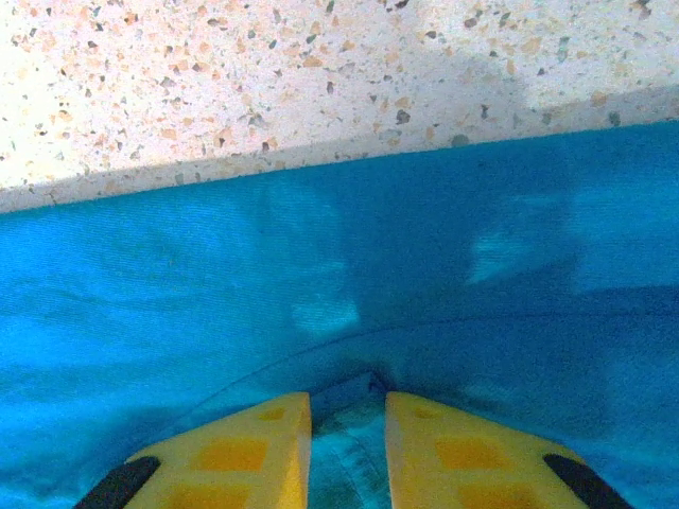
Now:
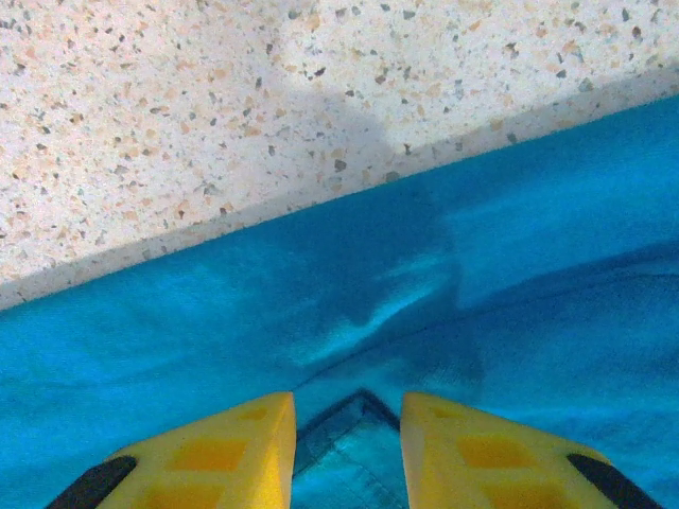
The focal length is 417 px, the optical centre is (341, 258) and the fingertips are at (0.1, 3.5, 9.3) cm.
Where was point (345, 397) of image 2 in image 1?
[354, 370]
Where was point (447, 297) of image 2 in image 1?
[491, 290]
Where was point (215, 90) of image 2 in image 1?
[281, 8]
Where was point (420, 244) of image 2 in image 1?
[476, 224]
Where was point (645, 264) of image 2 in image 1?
out of view
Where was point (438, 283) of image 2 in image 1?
[485, 273]
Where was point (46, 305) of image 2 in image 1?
[70, 212]
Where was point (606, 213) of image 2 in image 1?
out of view
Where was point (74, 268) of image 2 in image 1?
[106, 179]
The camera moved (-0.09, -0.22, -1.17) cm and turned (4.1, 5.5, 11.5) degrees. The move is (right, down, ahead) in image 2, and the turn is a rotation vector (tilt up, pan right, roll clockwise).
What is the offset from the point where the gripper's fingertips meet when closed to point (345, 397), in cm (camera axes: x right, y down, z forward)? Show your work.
In image 1: (354, 370)
Lens distortion: small
With the camera's turn undone = (354, 370) rotated by (-4.1, -5.5, -11.5) degrees = (340, 401)
Disparity in x = 340 - 345 = -5 px, too small to triangulate
Estimated depth ≈ 10.8 cm
Right of the camera = (x - centre x) * depth / focal length = (345 - 341) * 10.8 / 417 = 0.1 cm
Down from the camera = (y - centre y) * depth / focal length = (397 - 258) * 10.8 / 417 = 3.6 cm
From the fingertips = (right, down, depth) - fingertips = (0.1, 3.6, 10.8) - (0.1, 3.5, 9.3) = (0.0, 0.1, 1.5) cm
Between the fingers? maybe
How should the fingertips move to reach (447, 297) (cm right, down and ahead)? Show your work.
In image 1: (491, 290)
Lens distortion: small
With the camera's turn undone = (491, 290) rotated by (-4.1, -5.5, -11.5) degrees = (454, 293)
Disparity in x = 454 - 447 = 7 px, too small to triangulate
Estimated depth ≈ 10.4 cm
Right of the camera = (x - centre x) * depth / focal length = (447 - 341) * 10.4 / 417 = 2.6 cm
Down from the camera = (y - centre y) * depth / focal length = (297 - 258) * 10.4 / 417 = 1.0 cm
From the fingertips = (right, down, depth) - fingertips = (2.6, 1.0, 10.4) - (0.1, 3.5, 9.3) = (2.5, -2.5, 1.1) cm
Between the fingers? no
